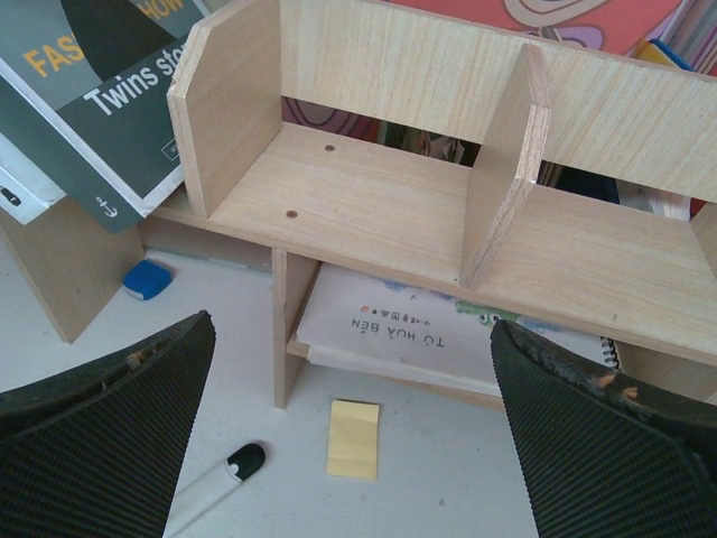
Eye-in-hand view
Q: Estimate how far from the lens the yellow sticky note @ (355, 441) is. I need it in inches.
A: 18.1
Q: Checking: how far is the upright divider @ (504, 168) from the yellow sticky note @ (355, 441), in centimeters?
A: 32.4
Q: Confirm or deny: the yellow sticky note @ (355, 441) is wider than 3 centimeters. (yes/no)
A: Yes.
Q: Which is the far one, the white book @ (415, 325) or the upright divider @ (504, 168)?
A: white book
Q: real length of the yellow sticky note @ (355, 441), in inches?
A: 3.0
